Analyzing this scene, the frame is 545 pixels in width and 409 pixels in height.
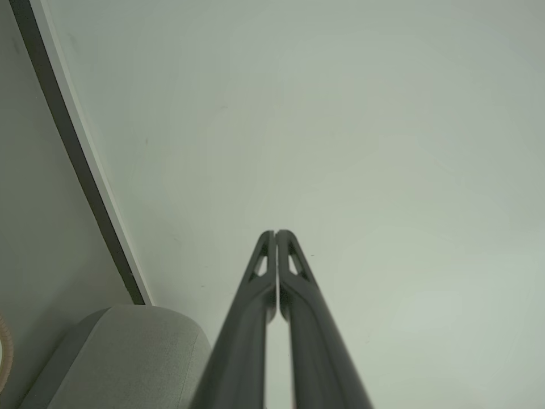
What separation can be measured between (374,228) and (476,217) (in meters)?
0.263

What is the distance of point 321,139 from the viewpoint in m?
0.628

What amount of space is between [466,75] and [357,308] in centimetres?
72.5

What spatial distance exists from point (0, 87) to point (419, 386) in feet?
5.614

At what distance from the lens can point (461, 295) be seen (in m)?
0.872

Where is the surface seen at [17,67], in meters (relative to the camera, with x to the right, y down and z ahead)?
(-0.492, -0.267, 0.520)

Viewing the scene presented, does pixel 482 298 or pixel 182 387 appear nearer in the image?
pixel 182 387

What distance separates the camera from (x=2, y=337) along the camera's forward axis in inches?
13.53

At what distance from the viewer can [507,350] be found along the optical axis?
1.035 metres

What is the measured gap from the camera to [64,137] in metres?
0.634

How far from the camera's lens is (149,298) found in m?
0.922

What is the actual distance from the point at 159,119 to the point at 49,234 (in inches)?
14.11

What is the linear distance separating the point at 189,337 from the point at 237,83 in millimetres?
563

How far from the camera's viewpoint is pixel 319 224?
750mm

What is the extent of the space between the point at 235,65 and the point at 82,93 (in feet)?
1.108

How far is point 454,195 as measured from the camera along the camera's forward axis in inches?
27.06

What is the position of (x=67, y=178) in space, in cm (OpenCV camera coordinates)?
(-49.2, -6.2, 65.3)

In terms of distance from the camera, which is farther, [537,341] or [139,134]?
[537,341]

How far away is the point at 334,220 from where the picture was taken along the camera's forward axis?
74.2cm

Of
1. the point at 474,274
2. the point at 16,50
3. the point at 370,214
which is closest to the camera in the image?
the point at 16,50

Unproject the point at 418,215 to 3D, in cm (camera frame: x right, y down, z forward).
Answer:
(38.5, 2.8, 72.2)

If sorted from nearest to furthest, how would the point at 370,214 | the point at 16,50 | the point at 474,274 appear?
the point at 16,50
the point at 370,214
the point at 474,274

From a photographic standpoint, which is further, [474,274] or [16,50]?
[474,274]
